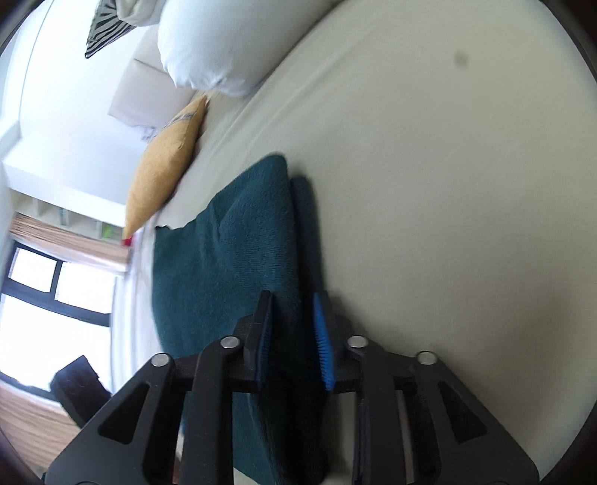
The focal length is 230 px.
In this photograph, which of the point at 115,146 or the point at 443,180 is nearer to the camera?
the point at 443,180

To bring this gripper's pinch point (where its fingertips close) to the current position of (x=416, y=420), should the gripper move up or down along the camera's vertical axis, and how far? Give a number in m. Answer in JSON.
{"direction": "down", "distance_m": 0.019}

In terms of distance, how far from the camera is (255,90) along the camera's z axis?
329 millimetres

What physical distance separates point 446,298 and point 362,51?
221 mm

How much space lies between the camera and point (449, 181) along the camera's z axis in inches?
3.61

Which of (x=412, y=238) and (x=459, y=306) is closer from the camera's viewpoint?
(x=459, y=306)

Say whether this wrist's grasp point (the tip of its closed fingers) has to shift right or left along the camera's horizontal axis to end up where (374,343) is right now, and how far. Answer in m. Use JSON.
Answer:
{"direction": "right", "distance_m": 0.029}

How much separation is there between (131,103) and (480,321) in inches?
77.25

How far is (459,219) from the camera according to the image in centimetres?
8.5

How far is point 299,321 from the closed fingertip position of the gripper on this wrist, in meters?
0.012

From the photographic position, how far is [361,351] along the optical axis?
7.1cm

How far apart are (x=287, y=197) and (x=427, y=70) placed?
14.5 centimetres

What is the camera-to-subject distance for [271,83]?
281 mm

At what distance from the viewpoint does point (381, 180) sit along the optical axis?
123 millimetres

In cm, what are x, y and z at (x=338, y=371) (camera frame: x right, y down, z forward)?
(1.6, 4.3, 6.8)

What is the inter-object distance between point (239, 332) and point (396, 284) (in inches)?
2.98

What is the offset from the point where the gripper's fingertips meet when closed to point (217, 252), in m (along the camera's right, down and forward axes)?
(-0.071, -0.027, 0.082)

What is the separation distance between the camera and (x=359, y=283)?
119 mm

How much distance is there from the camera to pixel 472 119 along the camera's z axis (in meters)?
0.083

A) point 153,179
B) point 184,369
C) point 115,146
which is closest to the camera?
point 184,369

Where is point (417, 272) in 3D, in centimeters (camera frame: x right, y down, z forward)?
(5.9, 1.5, 9.6)

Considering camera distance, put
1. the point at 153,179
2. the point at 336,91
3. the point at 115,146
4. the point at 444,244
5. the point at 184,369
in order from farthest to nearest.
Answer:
the point at 115,146
the point at 153,179
the point at 336,91
the point at 444,244
the point at 184,369

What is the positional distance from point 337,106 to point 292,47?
0.214m

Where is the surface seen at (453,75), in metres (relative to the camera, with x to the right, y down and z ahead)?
(0.105, -0.107, 0.091)

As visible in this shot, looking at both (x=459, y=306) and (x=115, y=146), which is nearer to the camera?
(x=459, y=306)

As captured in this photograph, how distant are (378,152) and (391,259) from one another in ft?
0.219

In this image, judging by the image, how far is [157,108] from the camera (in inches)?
49.04
